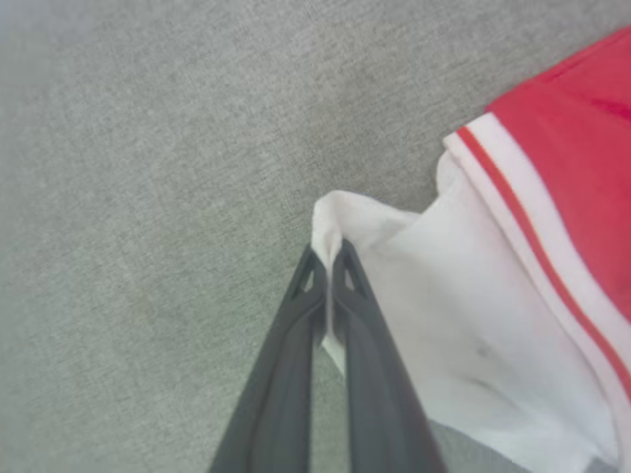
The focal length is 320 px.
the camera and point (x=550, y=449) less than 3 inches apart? Nope
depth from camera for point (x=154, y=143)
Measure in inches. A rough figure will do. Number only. 5
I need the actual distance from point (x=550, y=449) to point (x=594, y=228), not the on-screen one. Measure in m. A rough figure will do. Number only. 0.08
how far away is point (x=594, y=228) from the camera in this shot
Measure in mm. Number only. 94
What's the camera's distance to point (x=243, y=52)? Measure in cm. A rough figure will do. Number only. 13
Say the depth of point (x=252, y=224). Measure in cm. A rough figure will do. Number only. 13
